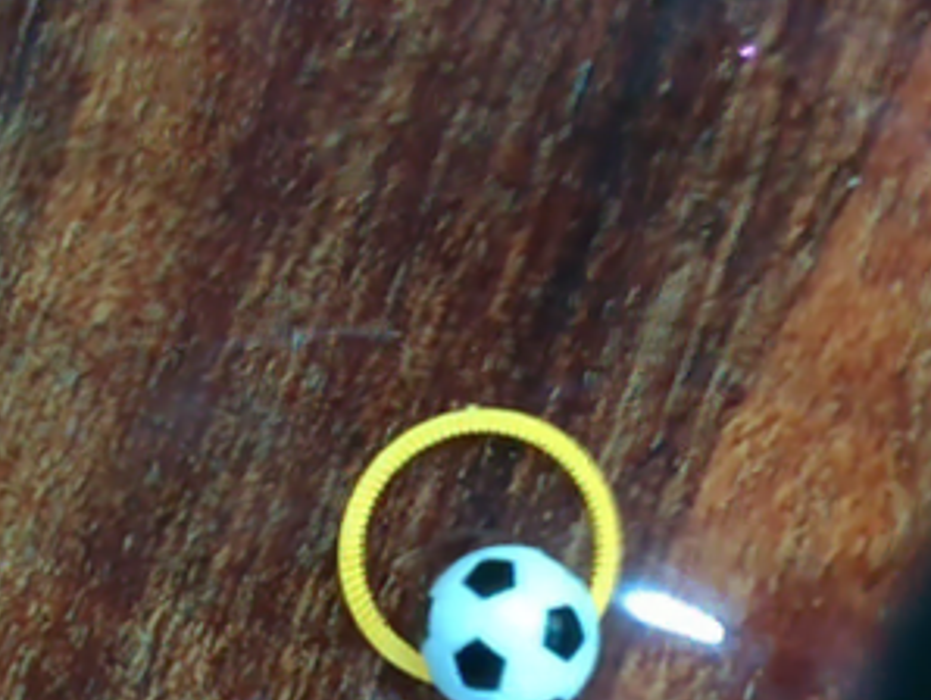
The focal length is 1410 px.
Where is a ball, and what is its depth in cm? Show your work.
Position in the image: (513, 620)
Endpoints: (430, 621), (596, 648)
Span in pixels = √((596 - 430)² + (648 - 621)²) = 168 px
Actual span ≈ 3.3 cm
Depth = focal length · actual span / span in pixels = 1410 · 3.3 / 168 = 27.7 cm
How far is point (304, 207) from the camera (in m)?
0.293
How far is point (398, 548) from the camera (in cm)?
30.0
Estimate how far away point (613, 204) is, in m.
0.299
